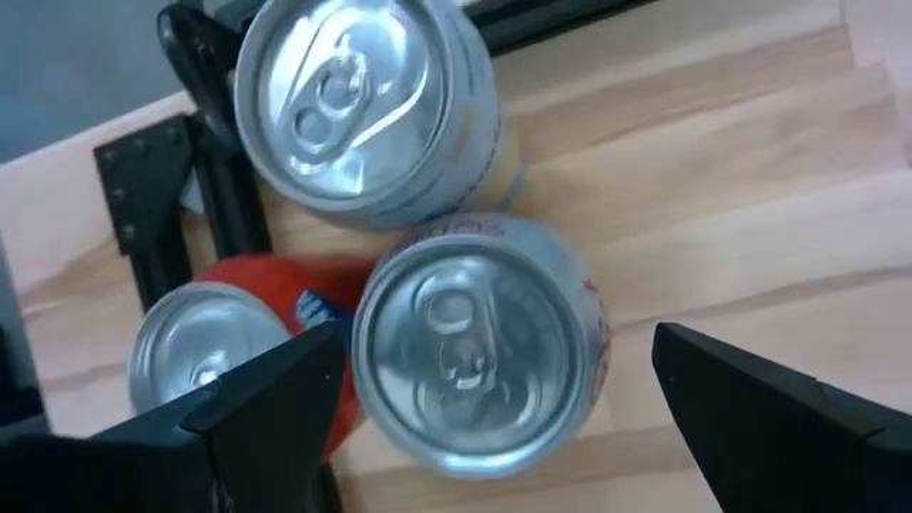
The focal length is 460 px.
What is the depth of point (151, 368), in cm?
12.1
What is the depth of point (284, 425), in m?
0.076
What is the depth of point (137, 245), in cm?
24.1
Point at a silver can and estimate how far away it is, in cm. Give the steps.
Position in the image: (482, 342)
Opposite edges: (389, 254), (571, 435)
Size in the image = √((571 − 389)² + (435 − 254)²) = 257 px
Physical size ≈ 5.8 cm
Depth = focal length × physical size / size in the image = 460 × 5.8 / 257 = 10.4 cm
